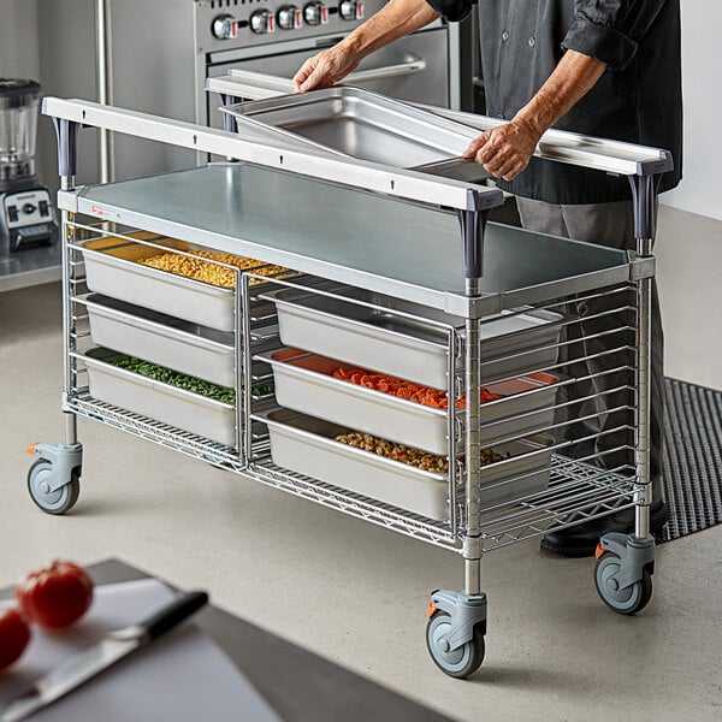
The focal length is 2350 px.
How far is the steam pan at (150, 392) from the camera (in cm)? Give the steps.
Opposite edges: (85, 367), (235, 430)
True size ~ 34.2 cm
Apparent size = sqrt((235 - 85)**2 + (430 - 367)**2) = 163 px
Depth = focal length * true size / apparent size = 2350 * 34.2 / 163 = 493.1 cm
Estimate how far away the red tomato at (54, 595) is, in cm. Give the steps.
Opposite edges: (15, 595), (93, 595)
True size ~ 6.9 cm
Apparent size = 93 - 15 = 78 px
Depth = focal length * true size / apparent size = 2350 * 6.9 / 78 = 207.9 cm
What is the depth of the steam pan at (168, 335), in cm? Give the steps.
Opposite edges: (89, 320), (234, 362)
True size ~ 31.5 cm
Apparent size = sqrt((234 - 89)**2 + (362 - 320)**2) = 151 px
Depth = focal length * true size / apparent size = 2350 * 31.5 / 151 = 490.2 cm
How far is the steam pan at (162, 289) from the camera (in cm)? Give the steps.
Opposite edges: (81, 250), (234, 297)
True size ~ 32.6 cm
Apparent size = sqrt((234 - 81)**2 + (297 - 250)**2) = 160 px
Depth = focal length * true size / apparent size = 2350 * 32.6 / 160 = 478.8 cm
